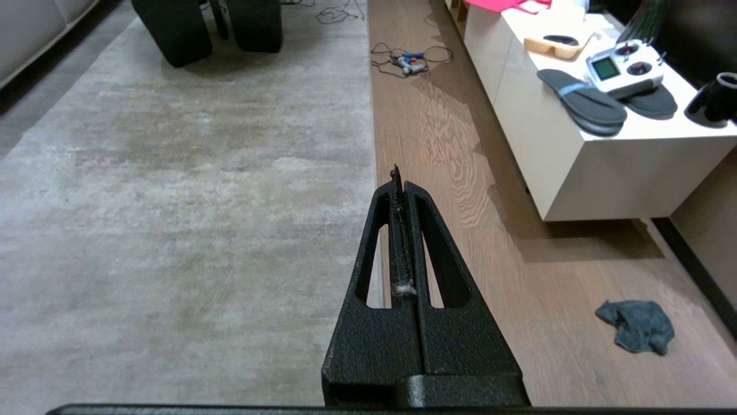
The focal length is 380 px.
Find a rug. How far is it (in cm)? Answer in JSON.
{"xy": [173, 191], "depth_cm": 129.0}
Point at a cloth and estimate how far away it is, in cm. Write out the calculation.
Pixel: (636, 325)
Opposite edges: (631, 353), (636, 300)
Size in the image = sqrt((636 - 631)^2 + (353 - 300)^2) = 53 px
Physical size ≈ 13.1 cm
Depth = focal length * physical size / size in the image = 380 * 13.1 / 53 = 93.9 cm
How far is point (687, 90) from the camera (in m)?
0.96
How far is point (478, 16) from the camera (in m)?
1.59
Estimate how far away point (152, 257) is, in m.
1.11
